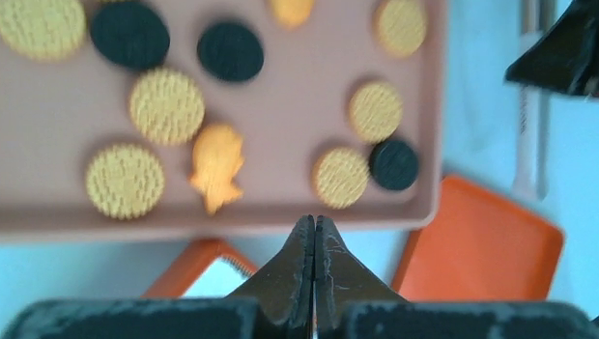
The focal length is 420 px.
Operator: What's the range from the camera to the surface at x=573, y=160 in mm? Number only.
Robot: 473
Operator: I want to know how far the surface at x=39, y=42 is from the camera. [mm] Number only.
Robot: 254
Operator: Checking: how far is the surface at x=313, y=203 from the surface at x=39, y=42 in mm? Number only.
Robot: 212
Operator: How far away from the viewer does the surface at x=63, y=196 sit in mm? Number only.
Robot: 274
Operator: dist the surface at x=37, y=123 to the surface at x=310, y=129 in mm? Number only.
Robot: 184
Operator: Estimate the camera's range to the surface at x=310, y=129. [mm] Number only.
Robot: 331
